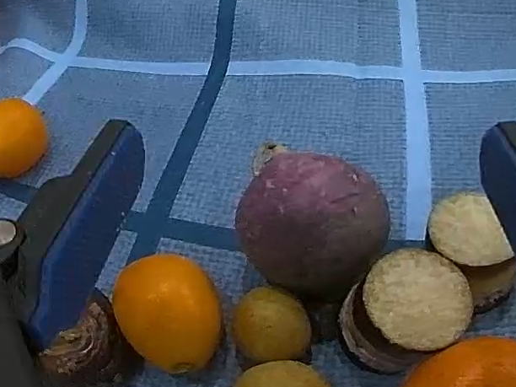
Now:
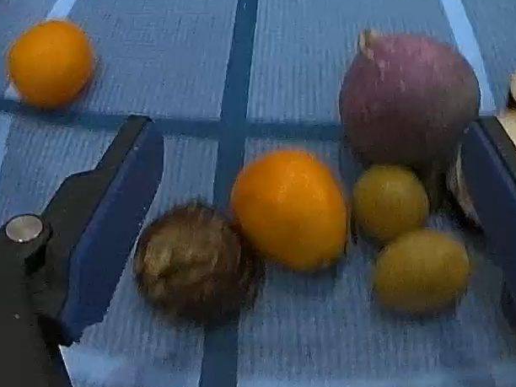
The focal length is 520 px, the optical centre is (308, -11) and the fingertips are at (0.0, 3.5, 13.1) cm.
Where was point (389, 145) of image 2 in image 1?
[269, 267]
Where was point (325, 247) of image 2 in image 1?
[187, 353]
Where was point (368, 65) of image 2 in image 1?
[255, 185]
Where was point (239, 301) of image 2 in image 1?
[104, 384]
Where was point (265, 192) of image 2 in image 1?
[135, 290]
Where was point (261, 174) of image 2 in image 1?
[139, 272]
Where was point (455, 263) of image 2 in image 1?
out of view
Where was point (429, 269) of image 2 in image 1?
out of view
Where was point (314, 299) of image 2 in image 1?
out of view
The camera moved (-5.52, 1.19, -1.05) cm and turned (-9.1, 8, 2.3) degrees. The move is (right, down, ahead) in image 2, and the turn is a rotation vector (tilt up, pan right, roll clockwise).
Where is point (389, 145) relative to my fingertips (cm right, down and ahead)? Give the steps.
In image 1: (269, 267)
Lens distortion: significant, but it mostly cancels in the depth
With the camera's turn undone = (269, 267) rotated by (9.1, -8, -2.3) degrees = (209, 175)
Disparity in x = 209 - 389 = -180 px
Pixels from centre = 209 - 308 = -99 px
Depth = (focal length * move right - pixels from centre * move ahead) / disparity = (520 * (-5.52) - (-99) * (-1.05)) / (-180) = (-2870.4 - 103.95) / (-180) = -2974.35 / (-180) = 16.5 cm
Right of the camera ≈ 2.7 cm
Down from the camera ≈ 5.2 cm
Offset = (right, down, depth) - fingertips = (2.7, 5.2, 16.5) - (0.0, 3.5, 13.1) = (2.7, 1.7, 3.4) cm
If I closed now, would that point be between the fingertips? no
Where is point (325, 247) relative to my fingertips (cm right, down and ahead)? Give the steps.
In image 1: (187, 353)
Lens distortion: too large to triangulate
Depth by eye ≈ 14.2 cm
Right of the camera ≈ 0.5 cm
Down from the camera ≈ 7.7 cm
Offset = (right, down, depth) - fingertips = (0.5, 7.7, 14.2) - (0.0, 3.5, 13.1) = (0.5, 4.2, 1.1) cm
If I closed now, would that point be between the fingertips? no
